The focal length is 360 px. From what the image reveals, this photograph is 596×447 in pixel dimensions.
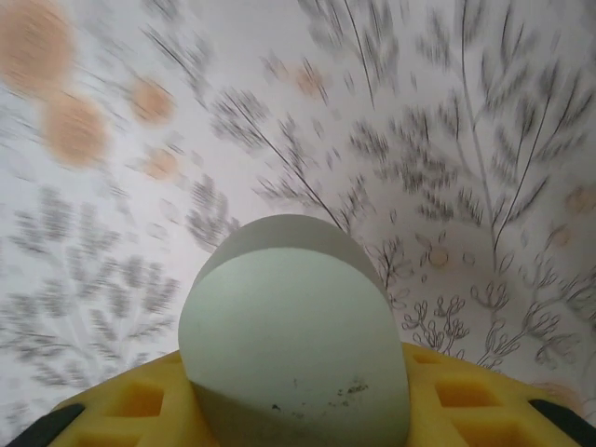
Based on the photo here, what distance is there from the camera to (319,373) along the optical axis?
2.48 inches

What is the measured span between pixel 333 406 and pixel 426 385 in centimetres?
1.9

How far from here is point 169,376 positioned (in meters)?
0.07

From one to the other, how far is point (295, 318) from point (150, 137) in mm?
131

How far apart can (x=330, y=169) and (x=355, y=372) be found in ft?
0.36

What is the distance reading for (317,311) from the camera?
0.198ft

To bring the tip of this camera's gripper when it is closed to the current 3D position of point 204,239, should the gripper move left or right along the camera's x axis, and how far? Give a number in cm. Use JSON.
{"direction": "left", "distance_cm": 4.5}

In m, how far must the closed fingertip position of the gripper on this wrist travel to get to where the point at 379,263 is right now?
0.08

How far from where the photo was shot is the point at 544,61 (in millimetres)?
151

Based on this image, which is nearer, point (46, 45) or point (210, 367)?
point (210, 367)

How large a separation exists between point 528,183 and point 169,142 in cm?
16.0

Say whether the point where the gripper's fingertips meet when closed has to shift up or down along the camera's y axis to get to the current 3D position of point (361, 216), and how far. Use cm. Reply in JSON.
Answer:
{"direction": "up", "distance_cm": 3.9}

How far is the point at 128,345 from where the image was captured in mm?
175

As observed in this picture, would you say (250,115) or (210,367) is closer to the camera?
(210,367)

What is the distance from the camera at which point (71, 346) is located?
0.577 feet

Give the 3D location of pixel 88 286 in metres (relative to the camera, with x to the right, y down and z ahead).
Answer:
(-0.101, 0.030, 0.171)

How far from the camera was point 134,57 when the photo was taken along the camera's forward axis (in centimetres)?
15.6

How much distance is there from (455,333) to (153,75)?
0.589 ft

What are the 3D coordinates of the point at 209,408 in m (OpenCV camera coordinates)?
(-0.016, 0.032, 0.062)

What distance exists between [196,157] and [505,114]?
0.14 metres

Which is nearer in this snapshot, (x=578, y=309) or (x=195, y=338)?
(x=195, y=338)

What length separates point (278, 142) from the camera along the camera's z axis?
0.523ft

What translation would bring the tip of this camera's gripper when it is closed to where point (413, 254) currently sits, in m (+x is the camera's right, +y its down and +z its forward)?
(0.050, -0.021, 0.071)

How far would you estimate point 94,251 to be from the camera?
169mm

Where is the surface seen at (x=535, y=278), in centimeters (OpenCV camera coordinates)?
(10.7, 2.5, 16.4)
